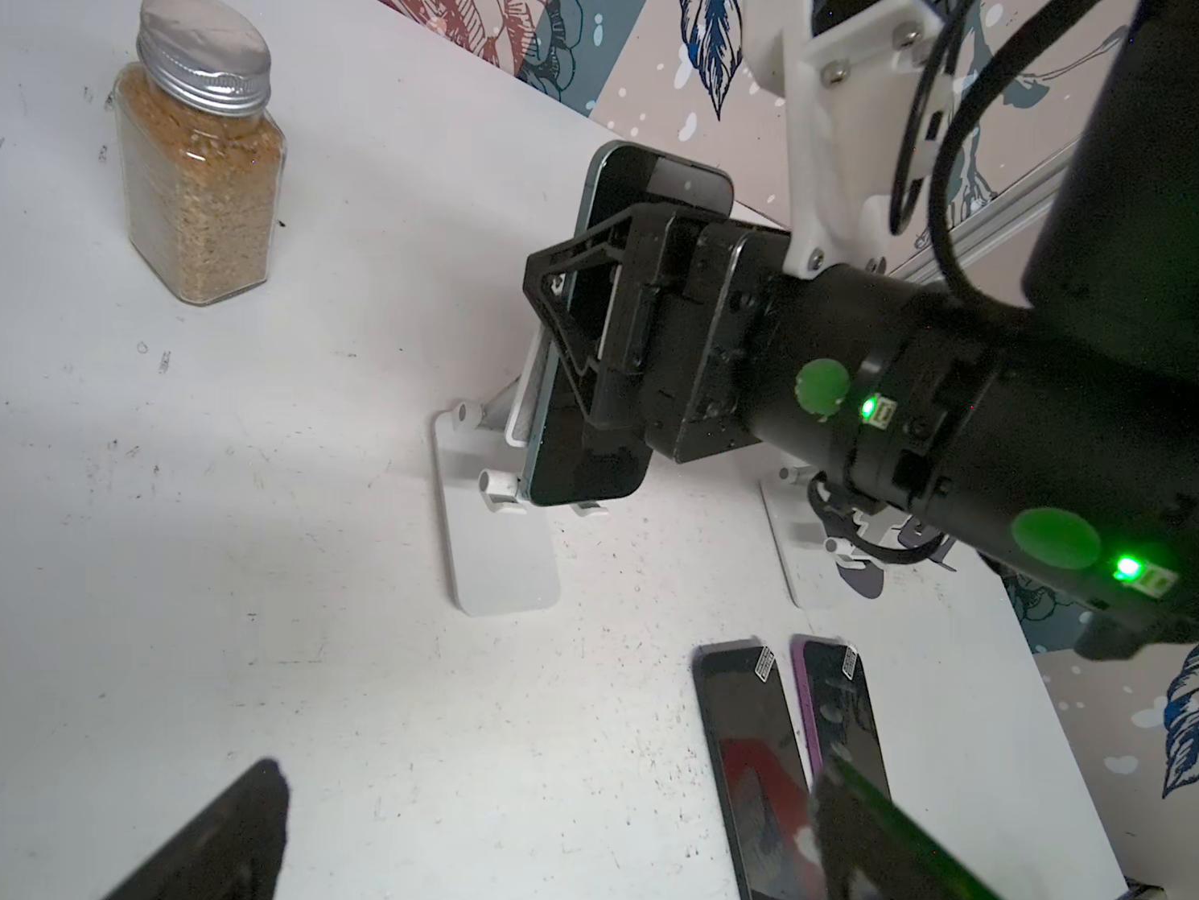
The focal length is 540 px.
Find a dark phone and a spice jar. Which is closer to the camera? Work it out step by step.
Dark phone: pixel (583, 460), depth: about 25.4 cm
Spice jar: pixel (203, 146), depth: about 21.1 cm
Depths: 21.1 < 25.4
Answer: spice jar
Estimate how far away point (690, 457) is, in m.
0.172
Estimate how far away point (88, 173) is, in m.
0.273
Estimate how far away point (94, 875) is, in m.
0.185
